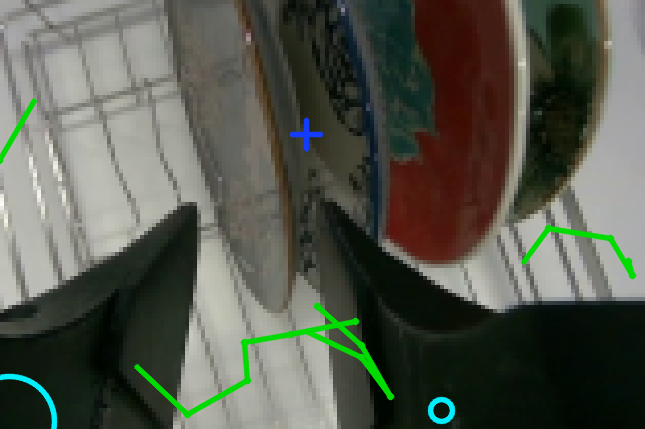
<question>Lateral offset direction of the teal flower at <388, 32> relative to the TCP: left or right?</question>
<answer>Right</answer>
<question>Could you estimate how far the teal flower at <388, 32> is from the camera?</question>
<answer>27.3 cm</answer>
